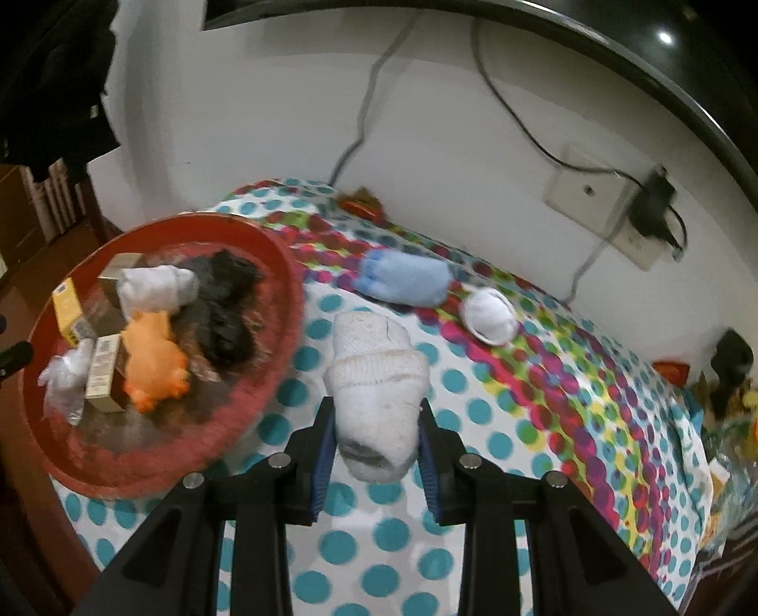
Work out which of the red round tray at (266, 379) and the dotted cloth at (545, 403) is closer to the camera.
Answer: the red round tray
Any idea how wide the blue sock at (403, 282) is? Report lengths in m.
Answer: 0.053 meters
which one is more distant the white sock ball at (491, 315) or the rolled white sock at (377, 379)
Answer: the white sock ball
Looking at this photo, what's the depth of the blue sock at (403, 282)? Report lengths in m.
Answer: 0.274 meters
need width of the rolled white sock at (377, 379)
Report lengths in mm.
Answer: 36 millimeters
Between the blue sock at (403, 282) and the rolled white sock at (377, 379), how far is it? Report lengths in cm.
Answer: 18.0 centimeters
